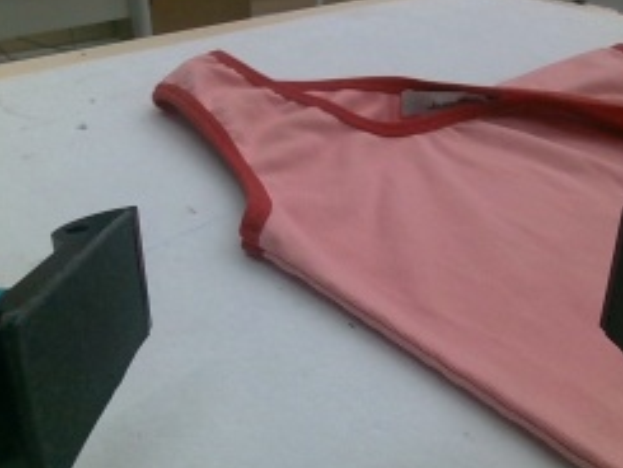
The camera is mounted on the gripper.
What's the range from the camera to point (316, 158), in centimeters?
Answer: I'd estimate 27.4 cm.
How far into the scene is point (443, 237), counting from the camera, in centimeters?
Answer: Estimated at 22.4 cm.
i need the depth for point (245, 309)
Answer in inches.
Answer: Point (245, 309) sits about 7.3 in away.
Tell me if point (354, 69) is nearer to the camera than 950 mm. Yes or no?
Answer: Yes.
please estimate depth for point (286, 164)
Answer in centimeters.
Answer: Its depth is about 26.7 cm.
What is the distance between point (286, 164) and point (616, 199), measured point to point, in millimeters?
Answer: Best guess: 157 mm.
